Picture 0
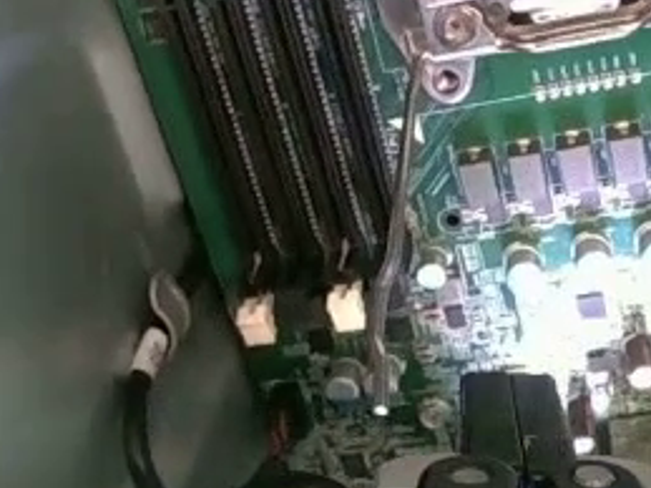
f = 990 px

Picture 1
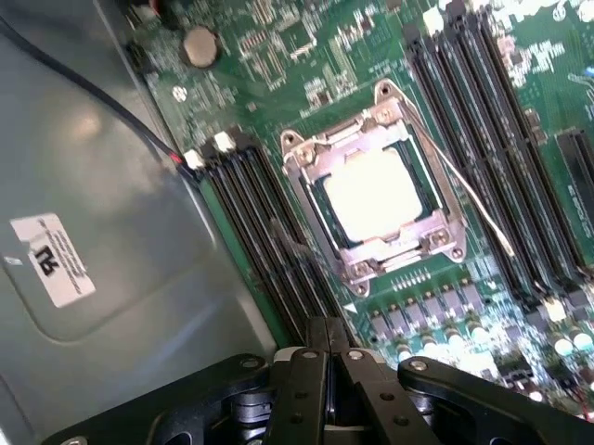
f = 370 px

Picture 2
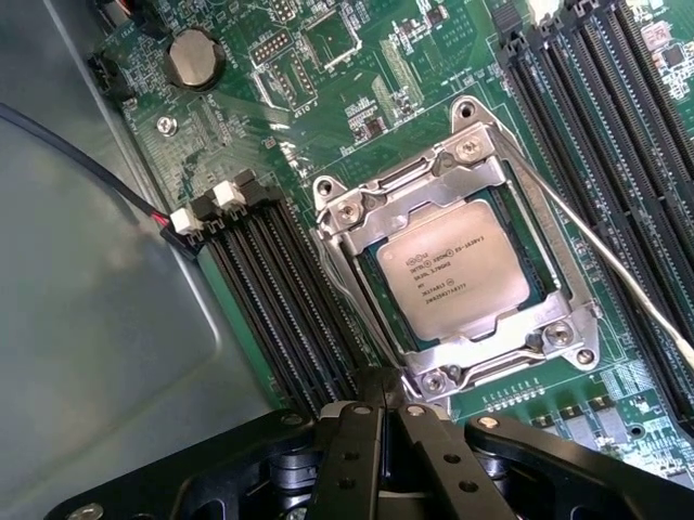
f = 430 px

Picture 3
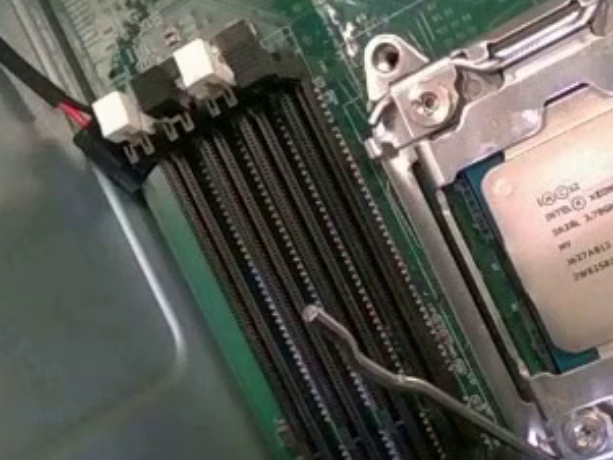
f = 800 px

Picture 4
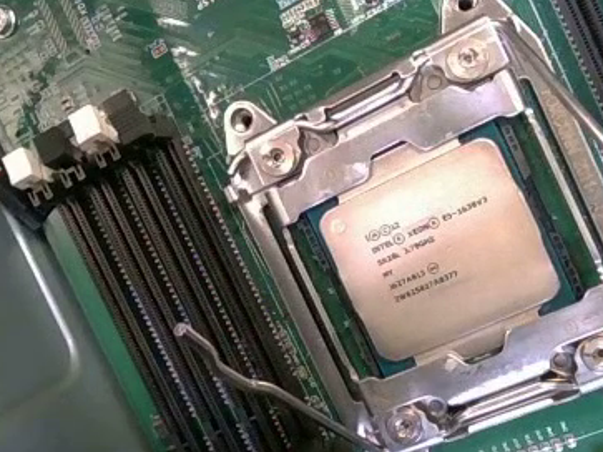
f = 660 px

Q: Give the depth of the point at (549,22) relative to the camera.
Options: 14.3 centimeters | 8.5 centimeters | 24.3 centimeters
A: 14.3 centimeters
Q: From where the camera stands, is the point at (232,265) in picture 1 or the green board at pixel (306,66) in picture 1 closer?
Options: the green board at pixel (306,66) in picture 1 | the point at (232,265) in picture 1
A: the green board at pixel (306,66) in picture 1
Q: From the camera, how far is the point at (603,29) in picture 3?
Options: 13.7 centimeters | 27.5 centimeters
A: 13.7 centimeters
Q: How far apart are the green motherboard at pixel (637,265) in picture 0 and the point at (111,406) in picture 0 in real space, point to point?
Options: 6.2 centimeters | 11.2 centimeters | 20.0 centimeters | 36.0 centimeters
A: 11.2 centimeters
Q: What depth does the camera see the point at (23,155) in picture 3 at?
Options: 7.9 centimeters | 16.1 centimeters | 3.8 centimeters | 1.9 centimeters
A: 16.1 centimeters
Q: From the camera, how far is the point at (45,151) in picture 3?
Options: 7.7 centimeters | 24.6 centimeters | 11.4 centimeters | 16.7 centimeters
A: 16.7 centimeters
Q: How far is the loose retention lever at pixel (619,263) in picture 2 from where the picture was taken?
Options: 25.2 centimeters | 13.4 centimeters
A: 13.4 centimeters
